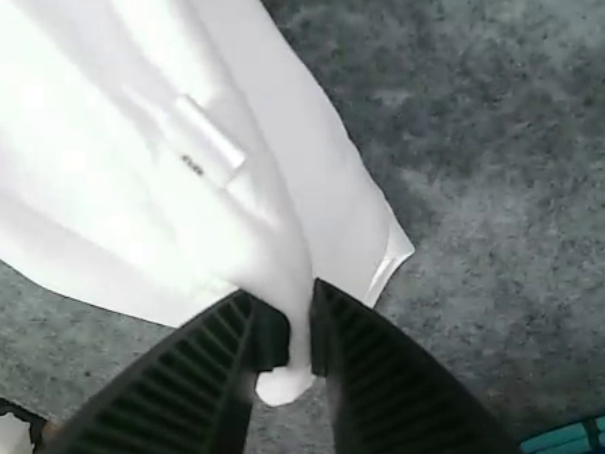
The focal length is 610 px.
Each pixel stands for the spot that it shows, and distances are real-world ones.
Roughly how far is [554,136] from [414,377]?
0.287 ft

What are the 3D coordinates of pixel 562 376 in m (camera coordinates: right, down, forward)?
(0.087, 0.050, 0.204)

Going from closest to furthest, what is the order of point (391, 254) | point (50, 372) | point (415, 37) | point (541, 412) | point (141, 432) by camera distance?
point (141, 432), point (415, 37), point (391, 254), point (541, 412), point (50, 372)

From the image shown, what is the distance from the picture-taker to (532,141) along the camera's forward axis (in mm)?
157

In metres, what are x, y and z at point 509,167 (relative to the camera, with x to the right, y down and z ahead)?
(0.056, -0.016, 0.163)

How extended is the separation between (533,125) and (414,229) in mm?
46

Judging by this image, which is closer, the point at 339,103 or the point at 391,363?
the point at 391,363

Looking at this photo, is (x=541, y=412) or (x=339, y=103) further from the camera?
(x=541, y=412)

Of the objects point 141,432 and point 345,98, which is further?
point 345,98

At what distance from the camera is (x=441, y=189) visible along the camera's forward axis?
0.558ft

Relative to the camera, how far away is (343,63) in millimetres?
153

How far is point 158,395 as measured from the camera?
0.10 m

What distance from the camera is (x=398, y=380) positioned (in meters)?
0.10

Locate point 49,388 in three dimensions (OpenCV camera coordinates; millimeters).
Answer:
(-97, 62, 247)

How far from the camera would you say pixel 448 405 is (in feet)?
0.30

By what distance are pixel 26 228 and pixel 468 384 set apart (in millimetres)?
149

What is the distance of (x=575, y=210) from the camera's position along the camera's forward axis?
167 mm

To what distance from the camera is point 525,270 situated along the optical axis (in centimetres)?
18.1

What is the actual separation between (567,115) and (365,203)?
5.7cm

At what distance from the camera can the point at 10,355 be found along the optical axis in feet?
0.79

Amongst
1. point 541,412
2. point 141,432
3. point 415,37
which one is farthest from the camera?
point 541,412

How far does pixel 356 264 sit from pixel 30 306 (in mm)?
125

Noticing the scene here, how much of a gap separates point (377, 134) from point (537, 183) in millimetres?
46
